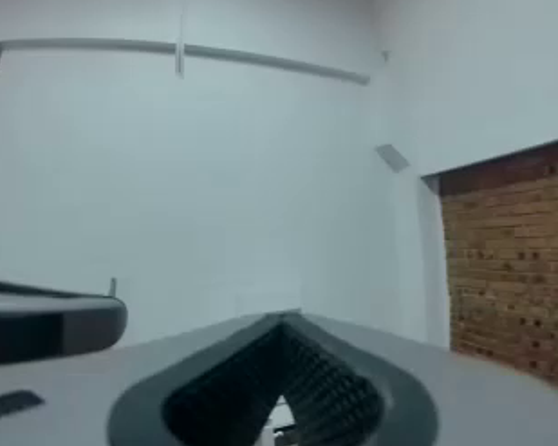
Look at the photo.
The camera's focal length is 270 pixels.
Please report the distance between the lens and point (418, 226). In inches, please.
approx. 61.3 inches
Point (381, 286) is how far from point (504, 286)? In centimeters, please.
approx. 69.7 centimeters
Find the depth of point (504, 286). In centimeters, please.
approx. 122.4 centimeters
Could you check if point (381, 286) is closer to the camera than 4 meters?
yes
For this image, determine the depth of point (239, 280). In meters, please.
approx. 1.328 meters
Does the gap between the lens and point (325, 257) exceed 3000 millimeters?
no
